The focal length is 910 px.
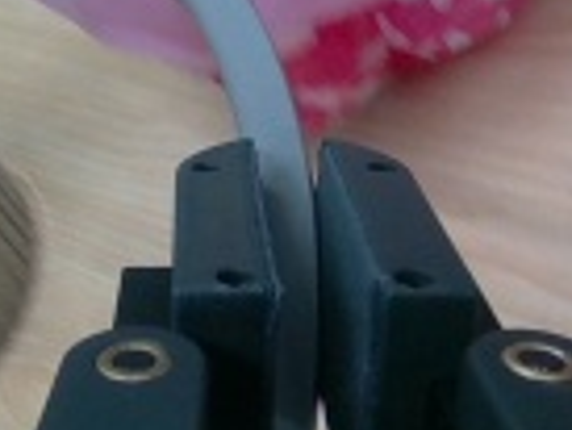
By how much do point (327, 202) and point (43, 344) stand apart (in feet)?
0.908

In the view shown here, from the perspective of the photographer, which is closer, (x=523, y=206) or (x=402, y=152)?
(x=523, y=206)

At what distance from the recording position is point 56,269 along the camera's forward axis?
0.379 m

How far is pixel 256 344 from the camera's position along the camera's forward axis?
0.080 metres

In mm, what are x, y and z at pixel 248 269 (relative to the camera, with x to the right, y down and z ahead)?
(-4, 5, 81)

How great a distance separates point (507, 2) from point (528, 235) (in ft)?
0.295

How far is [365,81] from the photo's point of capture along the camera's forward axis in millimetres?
344

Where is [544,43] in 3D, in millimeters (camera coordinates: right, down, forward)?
(98, -66, 357)

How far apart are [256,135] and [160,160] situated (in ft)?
0.917

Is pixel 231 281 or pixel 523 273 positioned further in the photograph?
pixel 523 273

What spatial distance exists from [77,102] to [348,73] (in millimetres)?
166

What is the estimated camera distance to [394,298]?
0.079m

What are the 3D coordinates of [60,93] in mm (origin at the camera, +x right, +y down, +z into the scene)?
(-115, -62, 452)

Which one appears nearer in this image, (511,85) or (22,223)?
(511,85)

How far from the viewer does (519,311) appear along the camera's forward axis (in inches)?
11.65

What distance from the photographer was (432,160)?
34.3cm

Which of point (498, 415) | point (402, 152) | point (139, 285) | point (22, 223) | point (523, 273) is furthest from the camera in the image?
point (22, 223)

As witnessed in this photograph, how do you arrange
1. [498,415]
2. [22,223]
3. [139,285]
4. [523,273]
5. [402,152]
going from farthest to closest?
1. [22,223]
2. [402,152]
3. [523,273]
4. [139,285]
5. [498,415]

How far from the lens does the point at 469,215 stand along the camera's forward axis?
0.323m

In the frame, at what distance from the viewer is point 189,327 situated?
0.257 feet

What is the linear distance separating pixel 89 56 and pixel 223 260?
40.0cm

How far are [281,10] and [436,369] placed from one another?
0.718ft

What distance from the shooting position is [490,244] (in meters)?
0.314
